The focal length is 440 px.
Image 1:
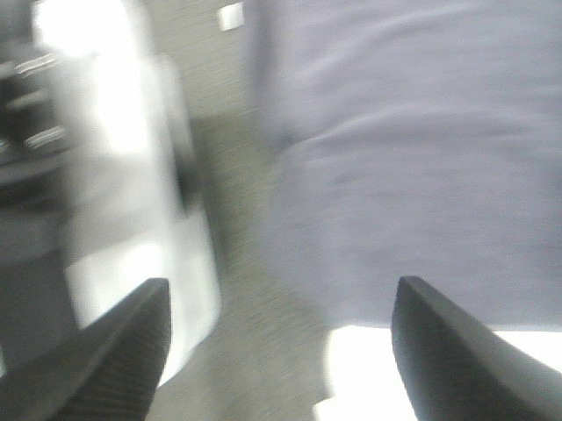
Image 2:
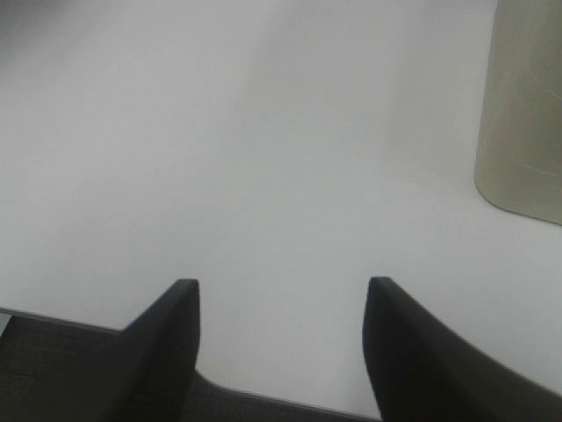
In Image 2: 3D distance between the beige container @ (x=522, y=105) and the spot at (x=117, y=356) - 30.8 centimetres
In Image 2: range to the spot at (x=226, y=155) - 41.8 centimetres
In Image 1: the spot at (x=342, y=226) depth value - 33.5 centimetres
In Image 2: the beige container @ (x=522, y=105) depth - 30.1 centimetres
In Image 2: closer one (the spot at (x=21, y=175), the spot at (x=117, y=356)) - The spot at (x=117, y=356)
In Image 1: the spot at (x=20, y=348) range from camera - 31.8 centimetres
